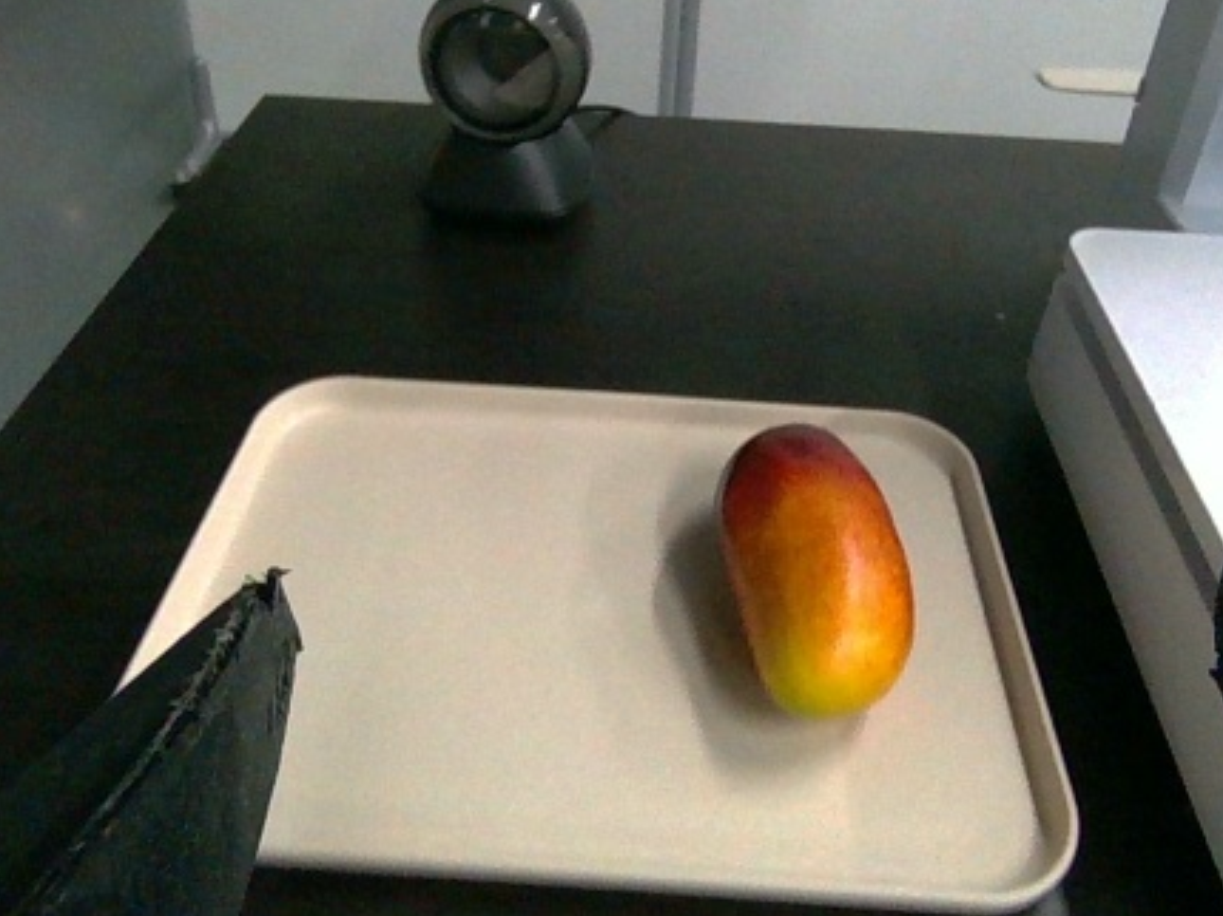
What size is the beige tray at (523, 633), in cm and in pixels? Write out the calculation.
Real size ≈ 30.2 cm
Edge pixels: (159, 607), (1033, 670)
Size in the image = √((1033 - 159)² + (670 - 607)²) = 876 px
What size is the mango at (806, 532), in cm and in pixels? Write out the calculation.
Real size ≈ 10.4 cm
Edge pixels: (776, 428), (859, 709)
Size in the image = √((859 - 776)² + (709 - 428)²) = 293 px
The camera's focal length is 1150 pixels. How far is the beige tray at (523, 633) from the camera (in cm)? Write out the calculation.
Distance from the camera = focal length · real size / size in the image = 1150 · 30.2 / 876 = 39.6 cm
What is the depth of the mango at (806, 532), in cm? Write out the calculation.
Distance from the camera = focal length · real size / size in the image = 1150 · 10.4 / 293 = 40.8 cm
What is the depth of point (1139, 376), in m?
0.402
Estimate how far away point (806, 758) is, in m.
0.370
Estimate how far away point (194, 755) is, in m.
0.080
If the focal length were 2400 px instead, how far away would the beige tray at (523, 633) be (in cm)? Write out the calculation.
Distance from the camera = focal length · real size / size in the image = 2400 · 30.2 / 876 = 82.7 cm
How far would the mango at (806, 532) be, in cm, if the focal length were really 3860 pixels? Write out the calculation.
Distance from the camera = focal length · real size / size in the image = 3860 · 10.4 / 293 = 137.0 cm
